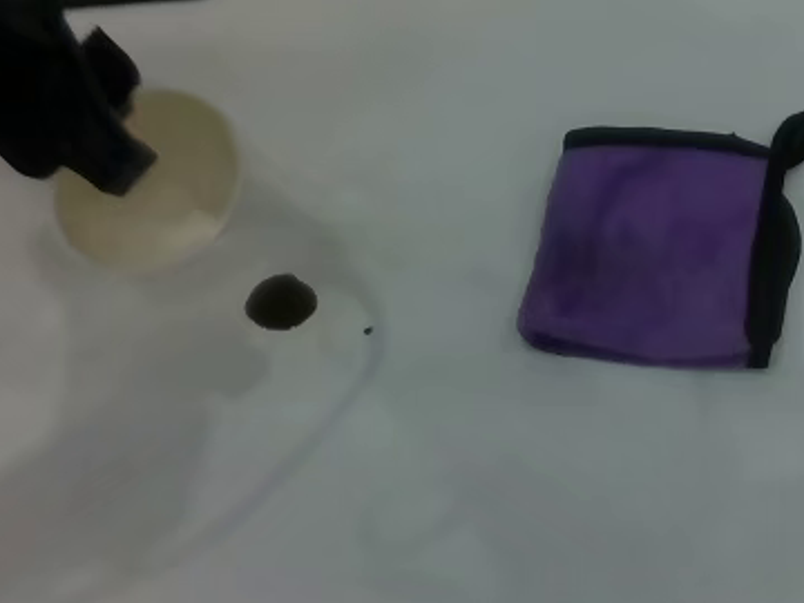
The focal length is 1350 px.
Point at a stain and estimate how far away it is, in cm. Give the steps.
Location: (282, 300)
Edges: (246, 302), (316, 302)
Size in pixels = 316 − 246 = 70 px
Physical size ≈ 3.1 cm
Depth = focal length × physical size ÷ size in pixels = 1350 × 3.1 ÷ 70 = 59.8 cm
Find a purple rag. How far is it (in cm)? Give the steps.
Location: (668, 249)
Edges: (547, 205), (797, 253)
Size in pixels = √((797 − 547)² + (253 − 205)²) = 255 px
Physical size ≈ 11.4 cm
Depth = focal length × physical size ÷ size in pixels = 1350 × 11.4 ÷ 255 = 60.4 cm
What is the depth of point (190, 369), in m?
0.589
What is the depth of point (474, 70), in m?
0.672
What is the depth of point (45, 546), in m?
0.548
